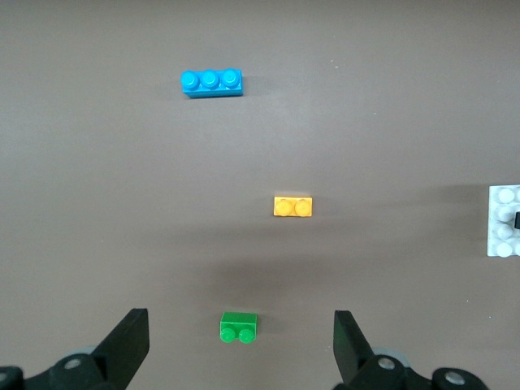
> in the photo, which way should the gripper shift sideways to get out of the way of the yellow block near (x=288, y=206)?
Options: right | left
left
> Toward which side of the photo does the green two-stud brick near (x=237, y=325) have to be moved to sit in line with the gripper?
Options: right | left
right
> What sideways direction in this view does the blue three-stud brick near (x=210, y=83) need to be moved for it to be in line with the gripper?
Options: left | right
right
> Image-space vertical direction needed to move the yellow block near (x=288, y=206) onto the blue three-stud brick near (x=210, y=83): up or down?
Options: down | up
up
